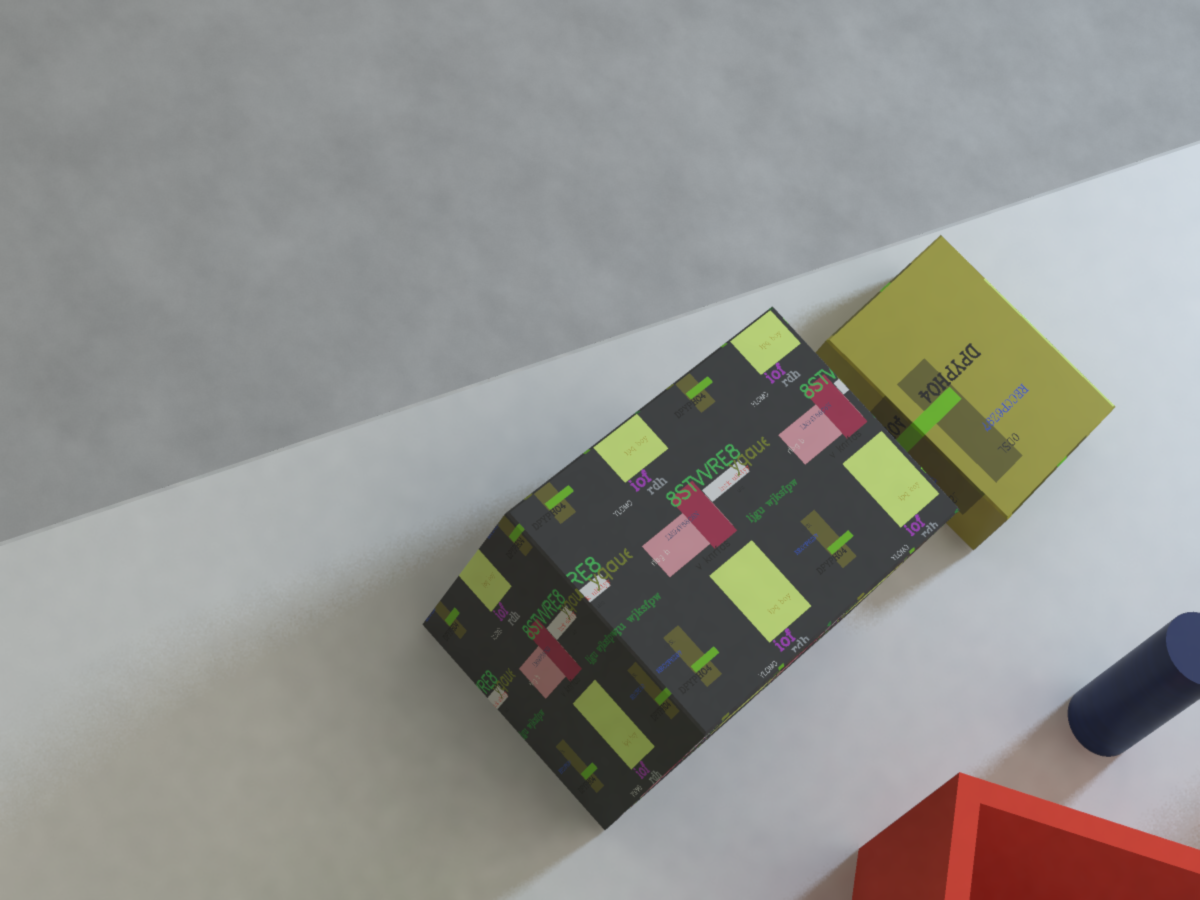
What is the depth value of the cylinder at x=1140, y=690? In mm, please. Number only. 943
By how much does the camera's distance to the point at x=683, y=293 exceed its distance to the box at x=965, y=387? In mm, please. Number only. 955
Distance from camera: which is greater, the point at x=940, y=454 or the point at x=232, y=383? point at x=232, y=383
Give me the depth of the point at x=1187, y=679. In mm, please. Number only. 925
how far away is the point at x=772, y=714 from the camera in this shot
In mm, please. Number only. 943
Distance of the point at x=1024, y=814 from the lens? In mm, please. Number only. 871
distance camera the point at x=996, y=430
In mm, please. Number only. 994
In the actual world, the box at x=965, y=387 is how far from the point at x=1187, y=679? In mm, please. Number only. 138
